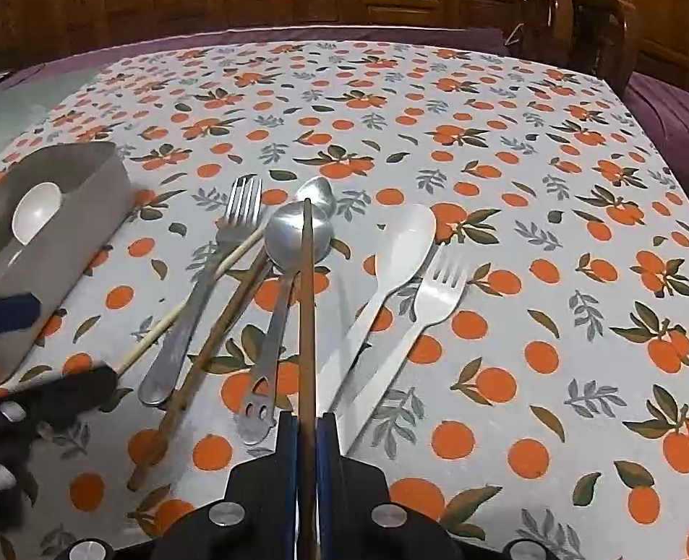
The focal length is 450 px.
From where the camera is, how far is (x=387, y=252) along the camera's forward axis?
27.5cm

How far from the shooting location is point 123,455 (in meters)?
0.191

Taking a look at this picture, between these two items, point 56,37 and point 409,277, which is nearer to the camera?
point 409,277

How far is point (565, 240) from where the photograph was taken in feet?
0.970

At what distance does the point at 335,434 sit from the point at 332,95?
446 millimetres

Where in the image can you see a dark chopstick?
(307, 322)

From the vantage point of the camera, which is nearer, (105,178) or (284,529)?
(284,529)

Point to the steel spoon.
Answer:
[291,241]

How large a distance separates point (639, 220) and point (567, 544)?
0.912ft

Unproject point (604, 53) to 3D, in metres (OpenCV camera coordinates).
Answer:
(0.514, -0.452, 0.683)

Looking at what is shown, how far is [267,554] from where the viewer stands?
68 mm

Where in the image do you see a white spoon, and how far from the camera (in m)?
(385, 279), 0.265 m

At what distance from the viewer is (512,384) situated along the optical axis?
0.713ft

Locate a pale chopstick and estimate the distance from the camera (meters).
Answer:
(158, 330), 0.243 meters

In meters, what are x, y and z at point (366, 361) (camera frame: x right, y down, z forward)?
(0.012, 0.042, 0.229)

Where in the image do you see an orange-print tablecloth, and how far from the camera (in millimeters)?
(562, 337), 238 millimeters

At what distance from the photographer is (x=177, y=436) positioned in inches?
7.85

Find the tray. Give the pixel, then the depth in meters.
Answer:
[92,185], 0.281 meters

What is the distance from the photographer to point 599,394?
0.210m

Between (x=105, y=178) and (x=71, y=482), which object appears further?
(x=105, y=178)

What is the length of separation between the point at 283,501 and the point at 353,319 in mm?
172

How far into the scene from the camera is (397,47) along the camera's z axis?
24.25 inches

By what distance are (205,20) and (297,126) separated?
1132mm
